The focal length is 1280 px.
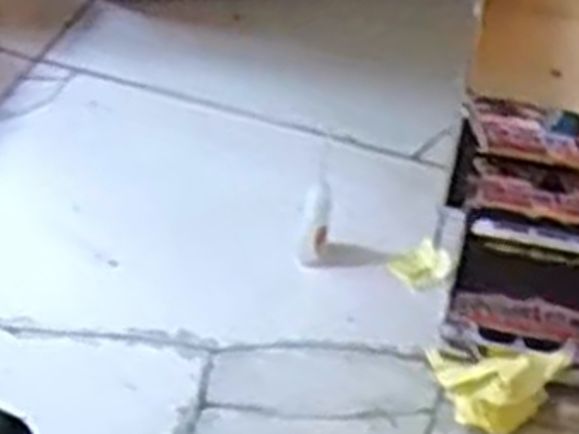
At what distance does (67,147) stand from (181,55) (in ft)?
0.531

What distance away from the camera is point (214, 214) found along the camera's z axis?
2.986 feet

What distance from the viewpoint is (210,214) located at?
2.984 feet

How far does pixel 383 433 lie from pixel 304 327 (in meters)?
0.096

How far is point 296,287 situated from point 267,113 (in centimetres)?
20.0

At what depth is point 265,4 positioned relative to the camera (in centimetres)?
113.3

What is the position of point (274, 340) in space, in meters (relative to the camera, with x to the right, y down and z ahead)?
(-0.010, 0.080, 0.835)

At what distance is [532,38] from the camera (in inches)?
38.65

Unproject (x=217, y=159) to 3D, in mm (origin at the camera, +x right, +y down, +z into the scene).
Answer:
(-54, -43, 964)

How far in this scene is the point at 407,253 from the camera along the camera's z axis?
90.7cm

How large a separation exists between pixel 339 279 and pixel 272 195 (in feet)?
0.272

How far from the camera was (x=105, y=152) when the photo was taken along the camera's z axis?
0.964 m

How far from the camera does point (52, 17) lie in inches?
43.69

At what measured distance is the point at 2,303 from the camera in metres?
0.828

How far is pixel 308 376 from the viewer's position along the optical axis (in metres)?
0.816

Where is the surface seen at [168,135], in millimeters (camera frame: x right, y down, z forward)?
(-94, -63, 987)

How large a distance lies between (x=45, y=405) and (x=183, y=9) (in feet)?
1.517

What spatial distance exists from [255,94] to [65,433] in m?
0.377
